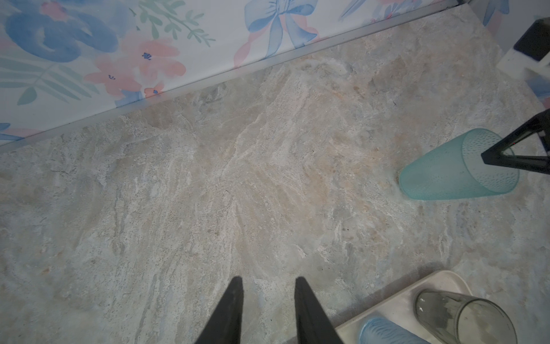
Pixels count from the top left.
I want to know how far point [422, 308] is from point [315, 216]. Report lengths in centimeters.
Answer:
19.4 centimeters
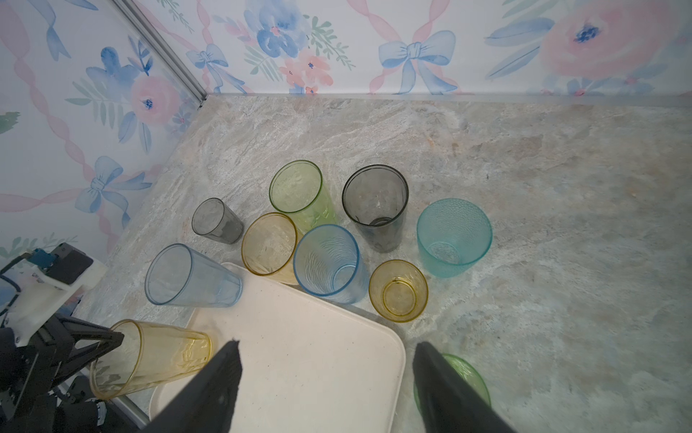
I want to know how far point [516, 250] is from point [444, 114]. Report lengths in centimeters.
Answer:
28.3 centimeters
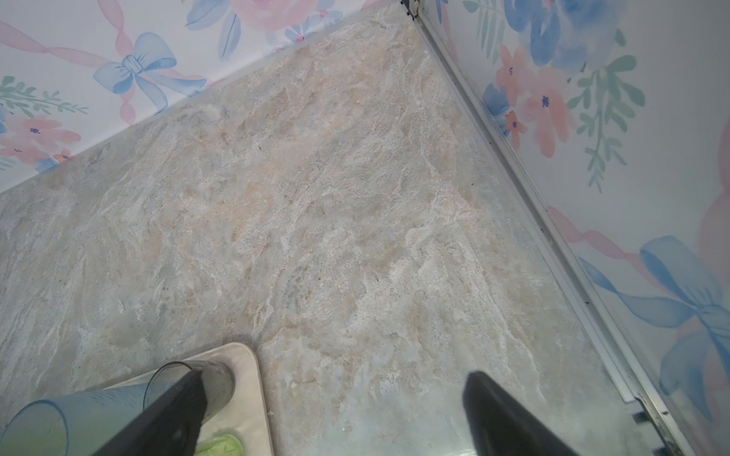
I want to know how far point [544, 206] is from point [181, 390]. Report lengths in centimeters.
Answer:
46.2 centimeters
